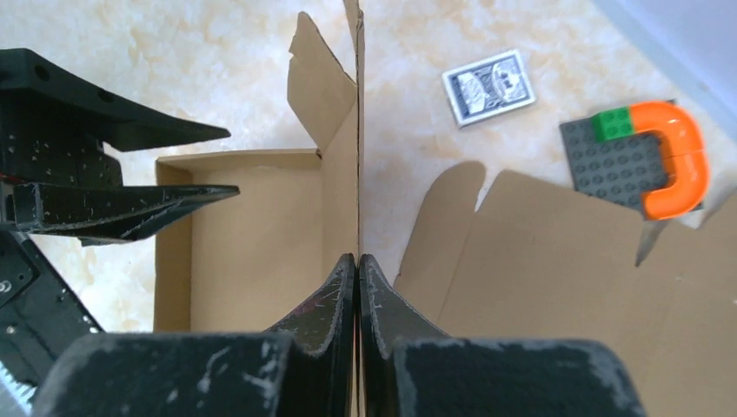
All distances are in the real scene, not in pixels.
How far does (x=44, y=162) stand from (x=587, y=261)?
0.474 meters

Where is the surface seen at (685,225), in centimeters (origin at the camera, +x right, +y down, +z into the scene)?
(34.8, 1.6, 40.8)

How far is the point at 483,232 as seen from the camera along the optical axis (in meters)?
0.432

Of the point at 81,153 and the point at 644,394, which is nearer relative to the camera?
the point at 81,153

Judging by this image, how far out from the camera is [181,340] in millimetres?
33

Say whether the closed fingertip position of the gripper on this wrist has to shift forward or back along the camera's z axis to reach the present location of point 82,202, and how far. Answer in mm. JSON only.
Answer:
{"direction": "forward", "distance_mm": 40}

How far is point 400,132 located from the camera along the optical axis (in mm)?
447

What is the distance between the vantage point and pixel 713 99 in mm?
429

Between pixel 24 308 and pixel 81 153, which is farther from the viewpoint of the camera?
pixel 24 308

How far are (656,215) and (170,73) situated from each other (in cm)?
59.3

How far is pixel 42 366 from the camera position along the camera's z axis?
0.451 metres

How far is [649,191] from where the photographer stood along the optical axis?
40.8 cm

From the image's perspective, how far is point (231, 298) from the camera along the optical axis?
0.435 m

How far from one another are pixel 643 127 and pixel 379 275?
42.3 centimetres

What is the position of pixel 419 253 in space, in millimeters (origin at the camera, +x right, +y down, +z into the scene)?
(58, 49, 436)

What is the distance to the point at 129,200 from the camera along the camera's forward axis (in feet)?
0.697

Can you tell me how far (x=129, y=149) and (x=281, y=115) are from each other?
218 millimetres

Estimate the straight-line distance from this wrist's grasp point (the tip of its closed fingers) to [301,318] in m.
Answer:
0.066

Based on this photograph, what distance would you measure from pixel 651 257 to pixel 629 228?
3.9 centimetres

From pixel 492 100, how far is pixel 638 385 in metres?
0.356

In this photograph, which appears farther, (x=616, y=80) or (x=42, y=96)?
(x=616, y=80)

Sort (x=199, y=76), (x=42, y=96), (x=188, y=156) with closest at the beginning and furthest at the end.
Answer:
(x=42, y=96)
(x=188, y=156)
(x=199, y=76)

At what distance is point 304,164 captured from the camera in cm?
42.0

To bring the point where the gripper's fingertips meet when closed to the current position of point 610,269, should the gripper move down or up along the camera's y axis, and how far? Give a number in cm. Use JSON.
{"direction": "down", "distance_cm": 4.4}

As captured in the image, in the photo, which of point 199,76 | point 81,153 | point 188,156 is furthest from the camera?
point 199,76

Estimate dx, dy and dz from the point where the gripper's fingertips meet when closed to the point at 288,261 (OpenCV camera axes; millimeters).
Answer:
(-89, 38, 283)

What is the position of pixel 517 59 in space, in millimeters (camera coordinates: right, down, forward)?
(169, -172, 424)
